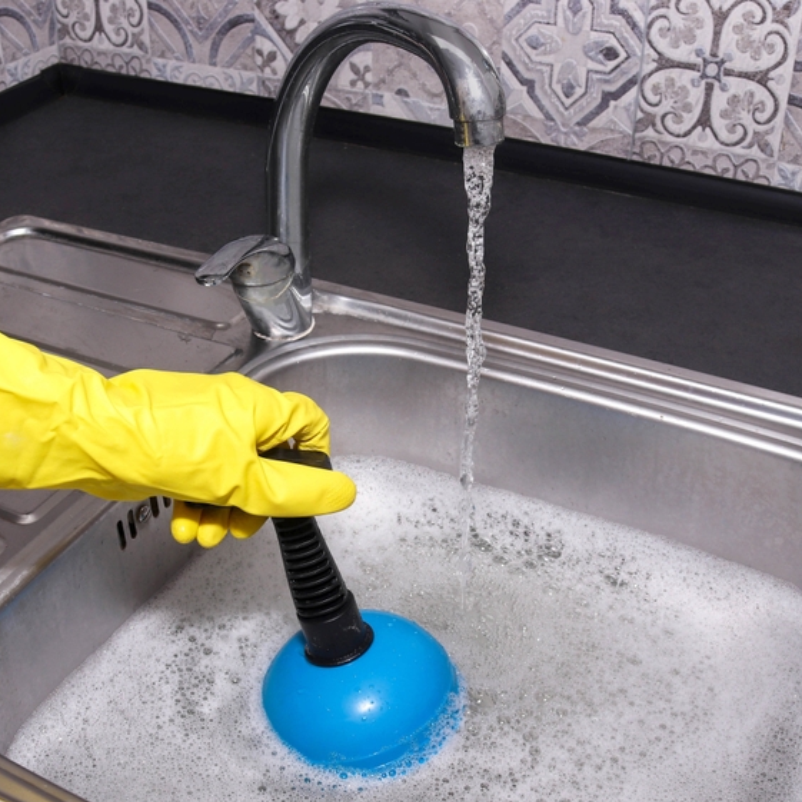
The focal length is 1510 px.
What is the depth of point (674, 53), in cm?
119.9
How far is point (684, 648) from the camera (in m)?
1.01
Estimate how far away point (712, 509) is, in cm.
104.2
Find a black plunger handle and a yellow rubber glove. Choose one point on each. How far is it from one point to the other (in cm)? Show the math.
Black plunger handle: pixel (318, 581), depth ≈ 89.9 cm
Yellow rubber glove: pixel (79, 425), depth ≈ 82.4 cm
Gap in the image plane ≈ 15.7 cm
Depth gap = 89.9 − 82.4 = 7.5 cm
Total distance = √(gap in the image plane² + depth gap²) = √(15.7² + 7.5²) = 17.4 cm
